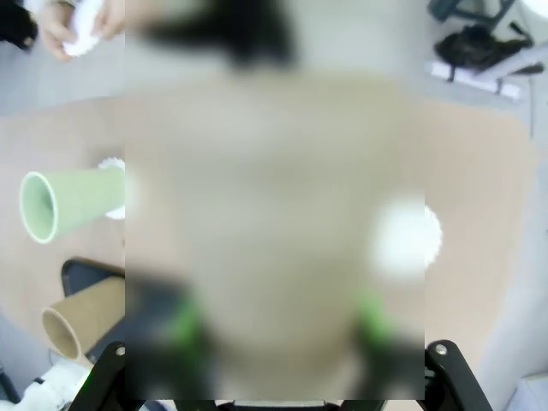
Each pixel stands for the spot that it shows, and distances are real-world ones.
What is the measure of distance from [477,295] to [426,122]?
0.246m

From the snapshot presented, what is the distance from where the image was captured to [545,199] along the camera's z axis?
1095 mm

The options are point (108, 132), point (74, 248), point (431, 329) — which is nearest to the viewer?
point (431, 329)

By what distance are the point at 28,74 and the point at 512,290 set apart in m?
3.326

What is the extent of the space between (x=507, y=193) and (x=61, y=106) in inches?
28.31

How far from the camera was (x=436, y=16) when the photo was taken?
3.169 feet

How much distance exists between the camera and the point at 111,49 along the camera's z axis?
1366 millimetres

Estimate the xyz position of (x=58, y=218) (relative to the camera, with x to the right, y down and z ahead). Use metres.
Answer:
(-0.248, 0.006, 0.293)

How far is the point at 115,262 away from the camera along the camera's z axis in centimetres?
47.8

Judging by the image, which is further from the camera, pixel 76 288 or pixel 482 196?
pixel 76 288

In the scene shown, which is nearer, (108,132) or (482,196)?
(482,196)

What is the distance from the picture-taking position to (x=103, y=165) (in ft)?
1.449

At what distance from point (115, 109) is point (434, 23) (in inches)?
49.31

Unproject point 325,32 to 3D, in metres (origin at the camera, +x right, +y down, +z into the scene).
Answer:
(0.198, -0.723, 1.082)

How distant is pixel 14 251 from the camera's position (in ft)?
1.859

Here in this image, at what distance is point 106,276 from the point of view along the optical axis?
485mm

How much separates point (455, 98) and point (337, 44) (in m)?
0.529

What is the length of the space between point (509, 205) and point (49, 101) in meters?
2.272

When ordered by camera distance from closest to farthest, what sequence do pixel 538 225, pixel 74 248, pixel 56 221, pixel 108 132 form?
pixel 56 221 < pixel 108 132 < pixel 74 248 < pixel 538 225

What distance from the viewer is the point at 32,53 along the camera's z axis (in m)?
1.515

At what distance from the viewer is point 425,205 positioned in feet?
1.150

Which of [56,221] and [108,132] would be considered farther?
[108,132]

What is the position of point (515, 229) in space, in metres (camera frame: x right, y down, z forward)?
(0.322, 0.021, 0.328)
